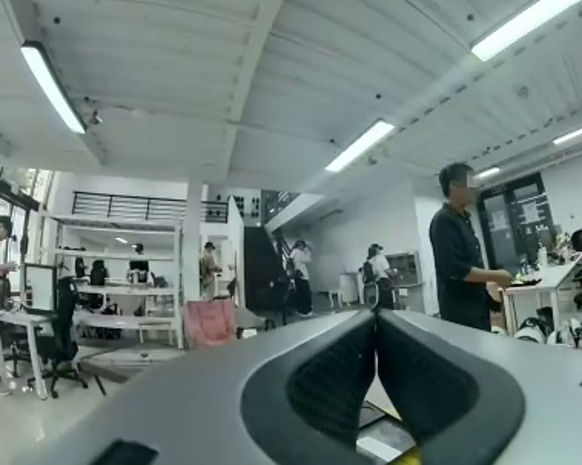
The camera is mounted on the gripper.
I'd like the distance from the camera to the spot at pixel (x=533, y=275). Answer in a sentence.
The depth of the spot at pixel (x=533, y=275) is 1.71 m.
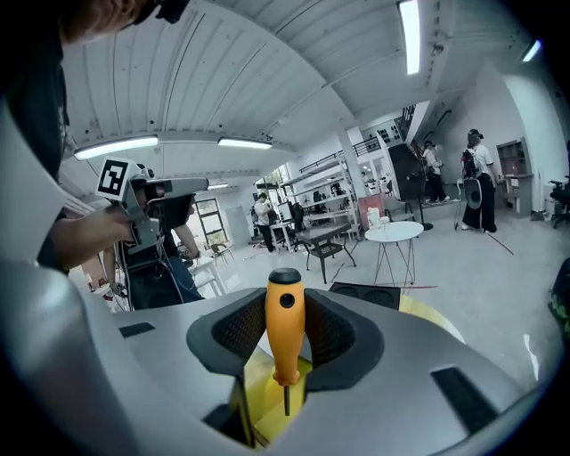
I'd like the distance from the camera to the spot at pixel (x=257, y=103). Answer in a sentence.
The depth of the spot at pixel (x=257, y=103) is 1.82 m.
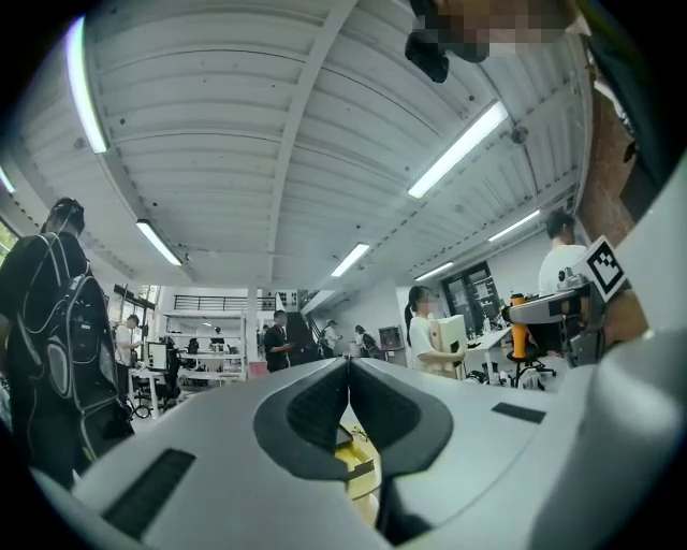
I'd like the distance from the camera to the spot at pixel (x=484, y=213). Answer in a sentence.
The depth of the spot at pixel (x=484, y=213) is 2.56 m.
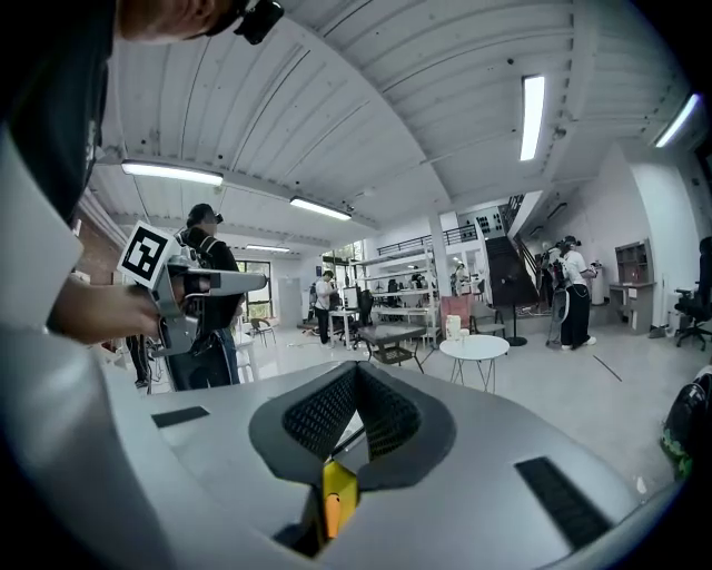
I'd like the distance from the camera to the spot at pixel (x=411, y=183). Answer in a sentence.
The depth of the spot at pixel (x=411, y=183) is 2.66 m.
